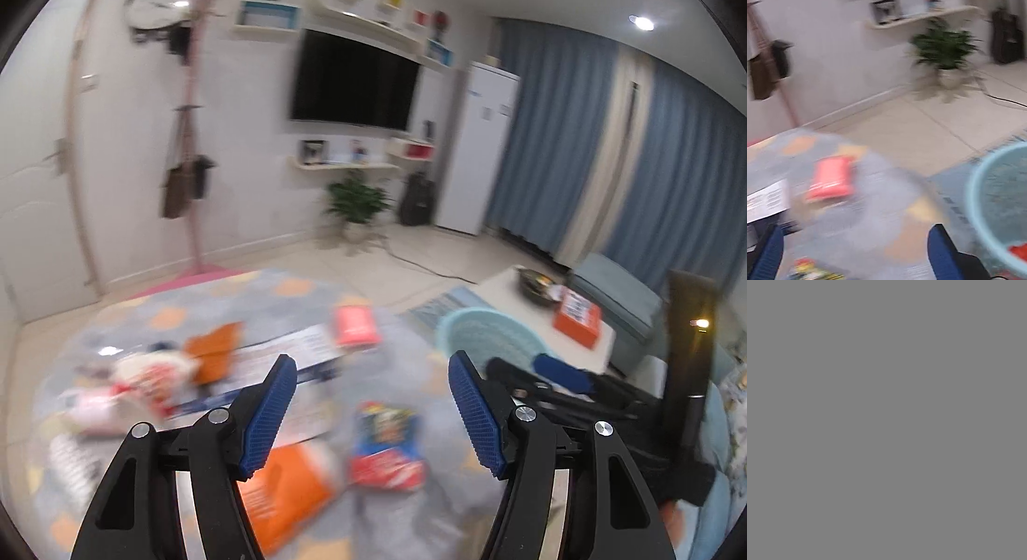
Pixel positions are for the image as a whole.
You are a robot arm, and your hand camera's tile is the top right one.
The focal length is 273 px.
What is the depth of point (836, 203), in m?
0.31
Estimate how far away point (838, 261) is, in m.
0.25
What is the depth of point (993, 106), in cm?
164.0
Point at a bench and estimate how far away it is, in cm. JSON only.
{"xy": [902, 212], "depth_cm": 27.4}
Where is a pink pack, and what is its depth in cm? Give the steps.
Position in the image: (831, 179)
Edge pixels: (811, 179), (853, 177)
Apparent size = sqrt((853 - 811)**2 + (179 - 177)**2) = 42 px
Real size ~ 5.1 cm
Distance = focal length * real size / apparent size = 273 * 5.1 / 42 = 33.1 cm
